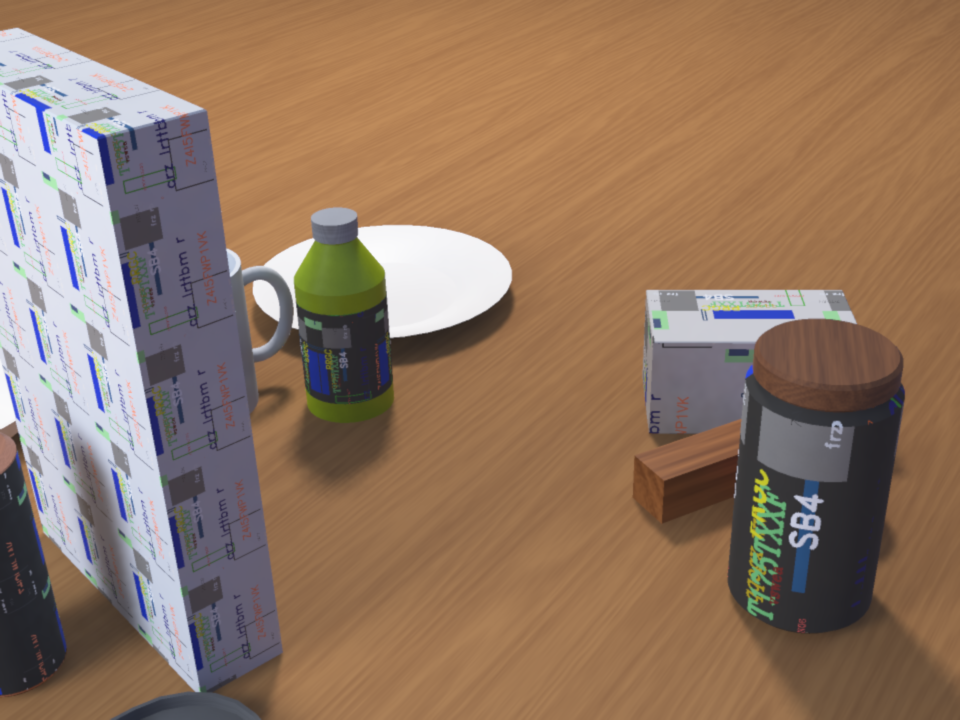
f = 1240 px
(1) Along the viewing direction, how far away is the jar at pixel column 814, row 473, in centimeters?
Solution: roughly 60.0 cm
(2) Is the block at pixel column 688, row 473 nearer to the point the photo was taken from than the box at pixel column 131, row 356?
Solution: nope
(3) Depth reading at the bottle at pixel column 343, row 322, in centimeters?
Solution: roughly 81.2 cm
